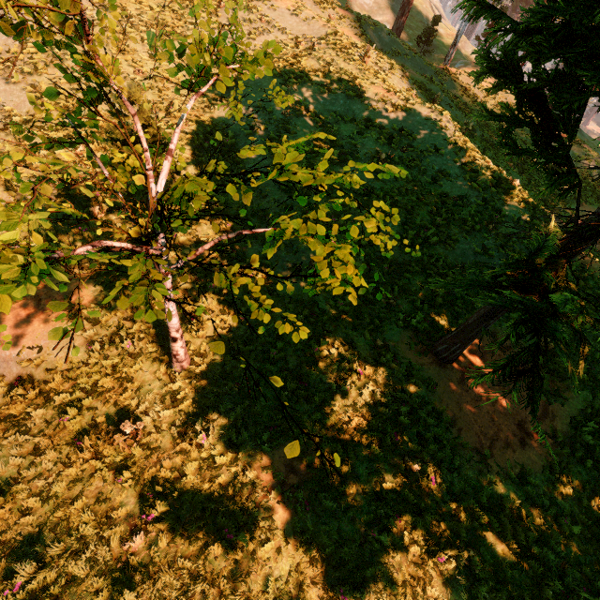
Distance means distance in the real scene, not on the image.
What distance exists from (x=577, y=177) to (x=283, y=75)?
12.7 meters

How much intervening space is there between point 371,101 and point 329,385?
1297 centimetres

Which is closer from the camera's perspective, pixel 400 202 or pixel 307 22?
pixel 400 202

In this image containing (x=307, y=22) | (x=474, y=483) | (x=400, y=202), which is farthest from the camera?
(x=307, y=22)

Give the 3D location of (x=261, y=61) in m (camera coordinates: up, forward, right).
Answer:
(3.94, 4.96, -0.64)

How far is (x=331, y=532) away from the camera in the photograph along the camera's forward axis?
5840mm

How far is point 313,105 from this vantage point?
1319 centimetres

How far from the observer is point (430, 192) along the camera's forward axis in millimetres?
12016

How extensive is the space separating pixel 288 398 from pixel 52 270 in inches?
220

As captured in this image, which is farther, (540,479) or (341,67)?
(341,67)

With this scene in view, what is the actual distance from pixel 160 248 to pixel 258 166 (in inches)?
326

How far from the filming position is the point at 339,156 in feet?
39.6

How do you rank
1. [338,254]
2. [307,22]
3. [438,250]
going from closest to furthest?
[338,254] → [438,250] → [307,22]

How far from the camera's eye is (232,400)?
7.15 m

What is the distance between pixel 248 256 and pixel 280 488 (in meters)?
6.58

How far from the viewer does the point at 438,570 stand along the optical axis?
577cm

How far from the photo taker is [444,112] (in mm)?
13539

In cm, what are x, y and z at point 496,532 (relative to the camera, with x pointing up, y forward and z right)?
(-480, 619, 405)

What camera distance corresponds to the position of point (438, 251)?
34.8 feet

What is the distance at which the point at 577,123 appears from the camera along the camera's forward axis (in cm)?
558

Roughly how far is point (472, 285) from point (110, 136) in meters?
8.86

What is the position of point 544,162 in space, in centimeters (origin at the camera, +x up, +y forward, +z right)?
(247, 539, 439)

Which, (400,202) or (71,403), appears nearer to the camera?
(71,403)
